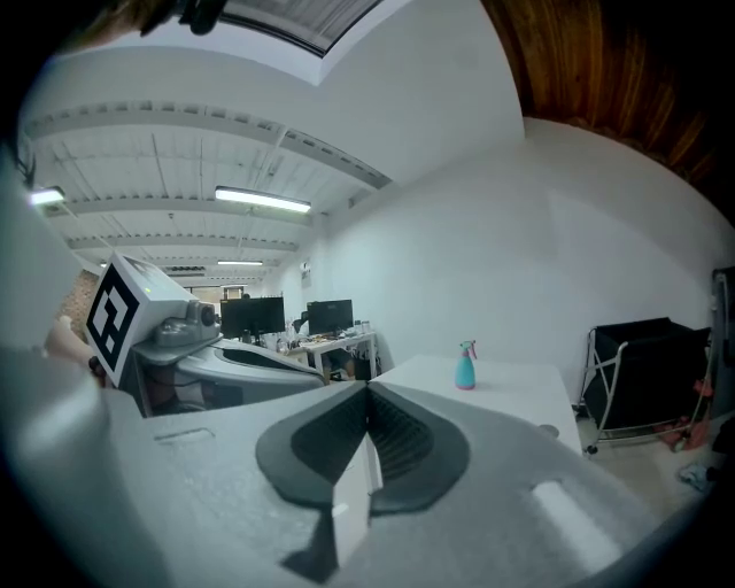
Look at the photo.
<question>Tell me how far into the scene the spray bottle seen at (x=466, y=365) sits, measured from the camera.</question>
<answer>About 1.9 ft.</answer>
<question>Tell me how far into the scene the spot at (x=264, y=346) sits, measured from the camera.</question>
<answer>About 4.5 ft.</answer>
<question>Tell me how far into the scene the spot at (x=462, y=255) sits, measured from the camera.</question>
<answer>About 4.7 ft.</answer>
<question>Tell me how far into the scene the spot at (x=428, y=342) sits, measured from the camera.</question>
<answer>About 5.6 ft.</answer>
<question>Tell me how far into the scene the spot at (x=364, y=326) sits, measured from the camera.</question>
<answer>About 6.8 ft.</answer>
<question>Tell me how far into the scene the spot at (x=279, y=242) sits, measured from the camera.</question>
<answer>About 12.6 ft.</answer>
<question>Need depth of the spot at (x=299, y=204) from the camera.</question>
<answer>About 6.1 ft.</answer>
